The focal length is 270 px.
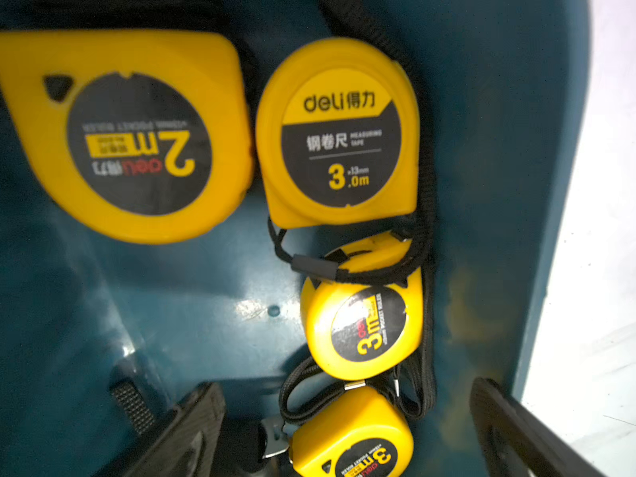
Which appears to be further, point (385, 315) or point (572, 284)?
point (572, 284)

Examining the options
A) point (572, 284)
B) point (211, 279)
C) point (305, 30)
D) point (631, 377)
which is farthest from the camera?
point (631, 377)

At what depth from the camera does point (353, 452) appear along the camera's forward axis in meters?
0.134

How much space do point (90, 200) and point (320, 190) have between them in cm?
6.5

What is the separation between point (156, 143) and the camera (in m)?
0.076

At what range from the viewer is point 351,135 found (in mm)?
84

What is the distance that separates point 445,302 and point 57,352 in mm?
148

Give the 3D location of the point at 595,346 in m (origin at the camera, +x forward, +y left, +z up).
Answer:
(0.189, -0.212, -0.077)

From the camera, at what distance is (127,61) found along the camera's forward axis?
71mm

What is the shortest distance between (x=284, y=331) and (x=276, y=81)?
104 millimetres

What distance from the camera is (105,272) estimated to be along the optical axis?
11.3 centimetres

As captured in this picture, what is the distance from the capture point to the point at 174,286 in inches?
4.70

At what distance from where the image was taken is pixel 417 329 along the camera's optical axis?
0.117m

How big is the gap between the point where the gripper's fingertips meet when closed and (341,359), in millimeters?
19

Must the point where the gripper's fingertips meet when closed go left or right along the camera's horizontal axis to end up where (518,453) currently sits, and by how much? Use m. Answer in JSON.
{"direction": "right", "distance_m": 0.047}

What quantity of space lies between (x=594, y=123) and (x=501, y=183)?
10.7 cm

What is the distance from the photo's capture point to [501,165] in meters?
0.072

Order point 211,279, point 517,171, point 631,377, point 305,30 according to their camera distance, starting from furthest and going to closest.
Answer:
1. point 631,377
2. point 211,279
3. point 305,30
4. point 517,171

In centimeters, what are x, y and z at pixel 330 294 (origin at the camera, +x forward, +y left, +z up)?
(10.4, -0.6, -2.0)

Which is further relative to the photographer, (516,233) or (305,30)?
(305,30)

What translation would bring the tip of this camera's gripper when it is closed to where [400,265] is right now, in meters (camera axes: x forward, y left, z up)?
(0.009, -0.026, 0.041)

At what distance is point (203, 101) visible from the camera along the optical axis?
0.075 metres

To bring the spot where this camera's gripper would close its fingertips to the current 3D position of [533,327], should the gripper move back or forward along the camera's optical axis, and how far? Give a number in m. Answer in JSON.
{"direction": "back", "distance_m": 0.021}

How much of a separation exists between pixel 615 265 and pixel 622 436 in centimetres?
22.7

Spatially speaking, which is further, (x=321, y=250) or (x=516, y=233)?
(x=321, y=250)

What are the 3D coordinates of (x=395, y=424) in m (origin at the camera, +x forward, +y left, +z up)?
(0.135, -0.040, -0.089)

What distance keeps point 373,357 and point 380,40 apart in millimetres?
112
